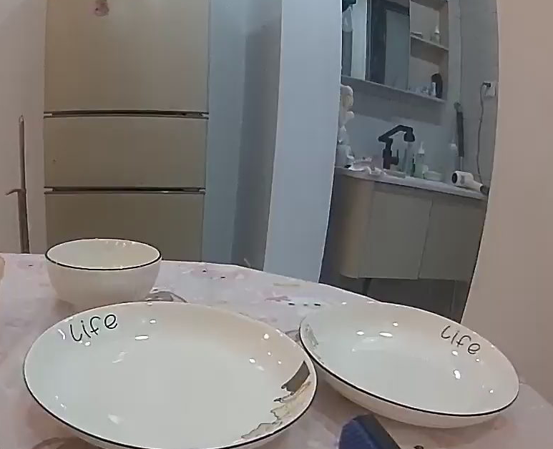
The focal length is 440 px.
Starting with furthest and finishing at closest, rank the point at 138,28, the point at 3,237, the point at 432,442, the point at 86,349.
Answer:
the point at 3,237
the point at 138,28
the point at 86,349
the point at 432,442

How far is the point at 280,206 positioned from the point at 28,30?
1.26 metres

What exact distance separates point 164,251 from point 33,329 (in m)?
1.07

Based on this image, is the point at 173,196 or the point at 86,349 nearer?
the point at 86,349

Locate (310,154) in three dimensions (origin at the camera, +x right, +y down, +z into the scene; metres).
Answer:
(0.127, -0.252, 1.571)

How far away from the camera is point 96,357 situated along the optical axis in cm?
30.5

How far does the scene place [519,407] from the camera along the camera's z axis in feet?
1.10

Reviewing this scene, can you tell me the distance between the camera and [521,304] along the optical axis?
53.6 cm

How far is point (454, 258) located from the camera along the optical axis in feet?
6.25

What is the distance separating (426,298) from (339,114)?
124.7 cm

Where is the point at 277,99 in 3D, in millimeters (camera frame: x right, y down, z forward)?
(21, -436, 1507)

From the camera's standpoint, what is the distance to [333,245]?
1779 mm

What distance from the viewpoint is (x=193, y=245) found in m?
1.43

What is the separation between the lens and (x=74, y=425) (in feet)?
0.62

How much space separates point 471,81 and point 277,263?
4.917ft

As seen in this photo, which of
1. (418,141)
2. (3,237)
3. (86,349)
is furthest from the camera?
(418,141)

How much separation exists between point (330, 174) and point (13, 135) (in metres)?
1.28

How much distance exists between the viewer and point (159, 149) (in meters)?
1.33

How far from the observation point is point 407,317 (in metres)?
0.44

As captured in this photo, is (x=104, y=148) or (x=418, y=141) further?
(x=418, y=141)

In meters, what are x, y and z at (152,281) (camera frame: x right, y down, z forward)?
(-0.118, 0.054, 0.404)

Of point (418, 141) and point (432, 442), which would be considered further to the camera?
point (418, 141)

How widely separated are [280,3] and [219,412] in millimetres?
1502
